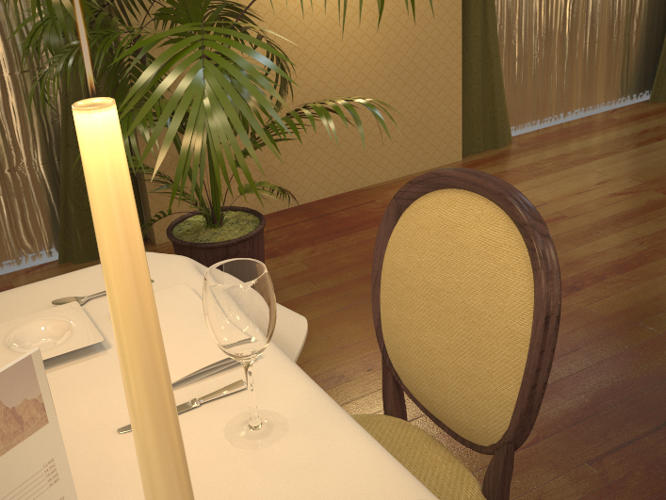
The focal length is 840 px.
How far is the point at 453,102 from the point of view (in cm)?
413

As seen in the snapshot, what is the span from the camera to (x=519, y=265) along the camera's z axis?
1.23 metres

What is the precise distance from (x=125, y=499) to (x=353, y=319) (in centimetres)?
191

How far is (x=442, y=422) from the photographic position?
4.84ft

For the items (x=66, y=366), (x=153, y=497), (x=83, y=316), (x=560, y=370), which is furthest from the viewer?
(x=560, y=370)

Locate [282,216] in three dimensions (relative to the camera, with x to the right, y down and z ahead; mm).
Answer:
(-229, -152, 3758)

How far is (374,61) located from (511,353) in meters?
2.77

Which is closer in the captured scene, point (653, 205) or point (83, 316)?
point (83, 316)

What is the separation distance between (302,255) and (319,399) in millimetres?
2235

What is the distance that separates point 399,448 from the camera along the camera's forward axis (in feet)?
4.72

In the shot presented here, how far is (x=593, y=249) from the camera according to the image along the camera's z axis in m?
3.23

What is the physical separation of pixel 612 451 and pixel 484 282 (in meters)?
1.09

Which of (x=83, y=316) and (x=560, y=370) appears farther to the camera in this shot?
(x=560, y=370)

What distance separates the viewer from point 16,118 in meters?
3.27

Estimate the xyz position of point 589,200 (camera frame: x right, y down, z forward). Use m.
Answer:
(1.12, -0.22, 3.68)

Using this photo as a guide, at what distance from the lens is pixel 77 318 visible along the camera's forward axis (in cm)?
134

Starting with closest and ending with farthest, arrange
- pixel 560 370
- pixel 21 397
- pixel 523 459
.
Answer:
pixel 21 397 < pixel 523 459 < pixel 560 370

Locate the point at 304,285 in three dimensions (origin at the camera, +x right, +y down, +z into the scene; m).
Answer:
(-0.11, 0.13, 3.11)

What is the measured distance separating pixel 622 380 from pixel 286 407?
1.60m

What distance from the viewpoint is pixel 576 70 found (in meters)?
4.73

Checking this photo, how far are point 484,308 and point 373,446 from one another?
0.35m

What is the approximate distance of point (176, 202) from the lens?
3.54m

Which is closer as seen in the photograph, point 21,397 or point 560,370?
point 21,397
